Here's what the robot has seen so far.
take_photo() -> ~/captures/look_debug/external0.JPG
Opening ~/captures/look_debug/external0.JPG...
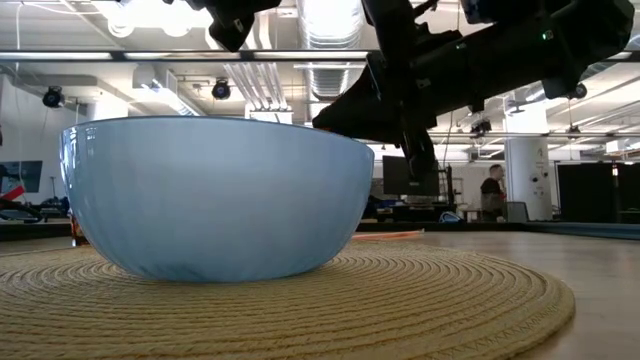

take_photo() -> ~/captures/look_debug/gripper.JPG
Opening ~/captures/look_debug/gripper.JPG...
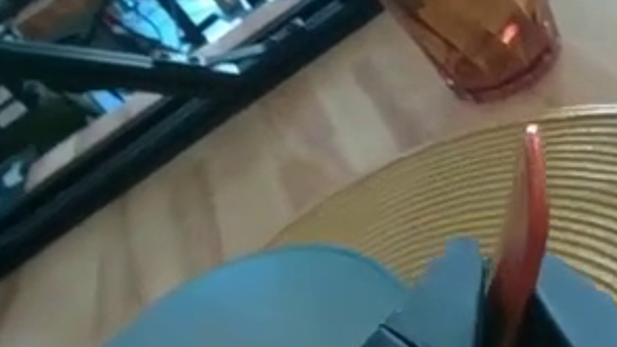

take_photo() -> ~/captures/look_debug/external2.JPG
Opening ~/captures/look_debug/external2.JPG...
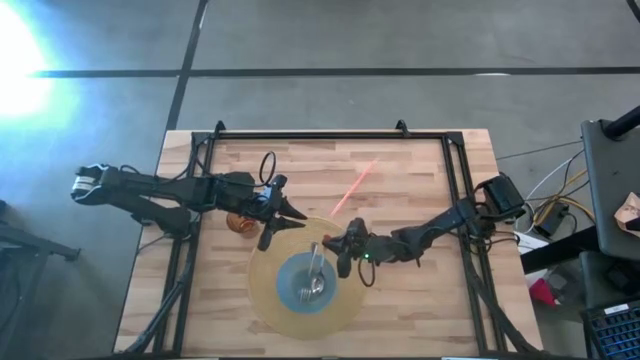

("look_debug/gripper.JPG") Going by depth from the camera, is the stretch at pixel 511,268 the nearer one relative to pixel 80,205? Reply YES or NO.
YES
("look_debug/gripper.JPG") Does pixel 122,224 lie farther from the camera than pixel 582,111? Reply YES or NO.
YES
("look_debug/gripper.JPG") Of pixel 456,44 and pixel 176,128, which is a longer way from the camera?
pixel 176,128
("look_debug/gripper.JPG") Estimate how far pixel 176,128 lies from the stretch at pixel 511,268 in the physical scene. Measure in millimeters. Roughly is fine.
454 mm
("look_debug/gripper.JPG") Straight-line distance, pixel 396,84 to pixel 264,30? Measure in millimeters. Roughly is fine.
177 mm
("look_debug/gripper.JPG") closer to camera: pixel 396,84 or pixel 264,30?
pixel 396,84
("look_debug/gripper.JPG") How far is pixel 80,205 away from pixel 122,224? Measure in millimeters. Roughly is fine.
58 mm
